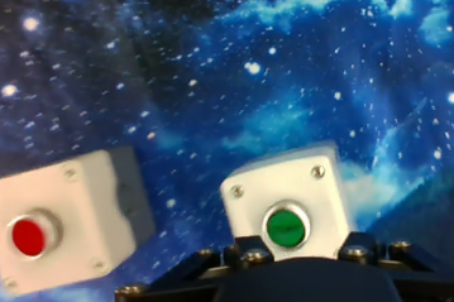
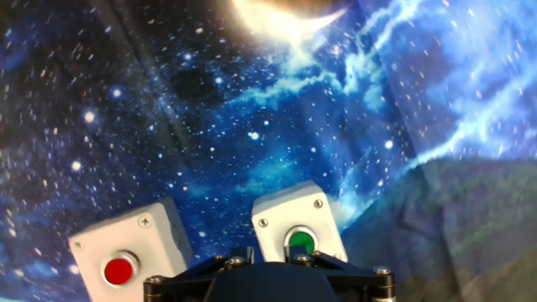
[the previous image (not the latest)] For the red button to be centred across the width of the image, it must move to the right.
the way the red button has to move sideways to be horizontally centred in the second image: right.
